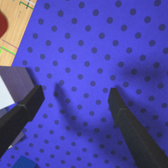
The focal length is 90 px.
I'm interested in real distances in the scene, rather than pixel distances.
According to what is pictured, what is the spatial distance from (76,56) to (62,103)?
8.5cm

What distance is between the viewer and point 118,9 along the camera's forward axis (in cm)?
12.9

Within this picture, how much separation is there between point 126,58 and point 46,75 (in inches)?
5.21

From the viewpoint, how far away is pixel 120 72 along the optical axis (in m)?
0.142

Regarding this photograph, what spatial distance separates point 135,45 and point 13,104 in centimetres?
23.1

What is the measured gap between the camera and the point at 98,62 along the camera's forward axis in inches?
5.61

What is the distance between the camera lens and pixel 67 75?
0.149 meters

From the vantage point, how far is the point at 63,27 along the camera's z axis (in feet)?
0.452

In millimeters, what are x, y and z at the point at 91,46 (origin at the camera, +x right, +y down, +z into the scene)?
(11, -59, 139)

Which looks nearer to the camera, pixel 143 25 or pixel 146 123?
pixel 143 25

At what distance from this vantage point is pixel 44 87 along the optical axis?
0.509 ft

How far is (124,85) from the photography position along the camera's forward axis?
14.5 cm

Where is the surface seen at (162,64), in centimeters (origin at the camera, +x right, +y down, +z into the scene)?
(11.9, -2.9, 13.6)

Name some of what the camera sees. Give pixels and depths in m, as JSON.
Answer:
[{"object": "block", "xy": [0, 87], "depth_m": 0.106}]

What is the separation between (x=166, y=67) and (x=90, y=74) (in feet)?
0.380

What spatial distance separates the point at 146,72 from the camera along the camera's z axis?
5.50 inches
